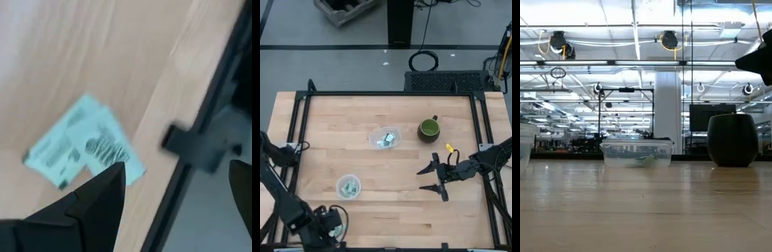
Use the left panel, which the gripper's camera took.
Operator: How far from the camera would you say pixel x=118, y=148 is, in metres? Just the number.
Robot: 0.186
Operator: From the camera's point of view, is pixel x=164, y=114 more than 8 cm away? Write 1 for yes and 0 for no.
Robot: 1
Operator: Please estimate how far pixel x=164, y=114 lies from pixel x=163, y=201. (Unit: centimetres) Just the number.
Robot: 7.9
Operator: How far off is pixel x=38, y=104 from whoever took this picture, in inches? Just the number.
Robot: 6.5
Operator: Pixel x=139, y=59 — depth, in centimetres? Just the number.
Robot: 18.6
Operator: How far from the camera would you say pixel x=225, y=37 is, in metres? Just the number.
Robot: 0.213
